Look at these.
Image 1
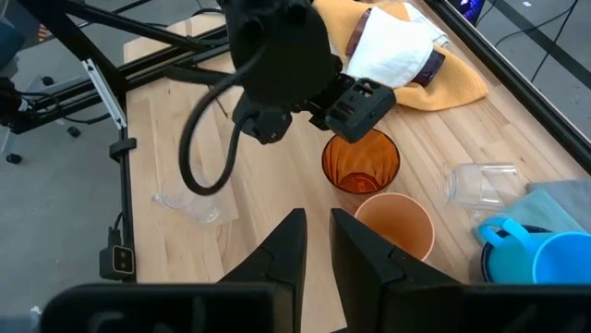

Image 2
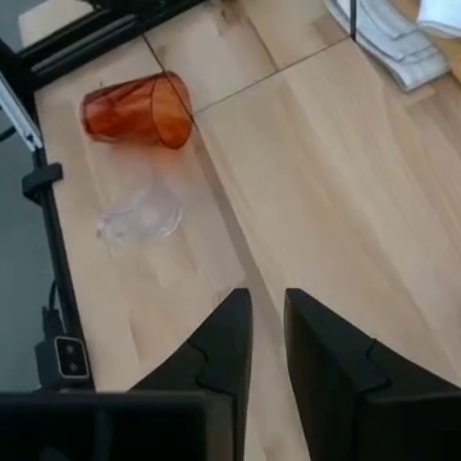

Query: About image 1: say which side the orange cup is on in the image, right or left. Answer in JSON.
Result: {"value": "right"}
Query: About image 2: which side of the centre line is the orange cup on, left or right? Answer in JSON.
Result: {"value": "left"}
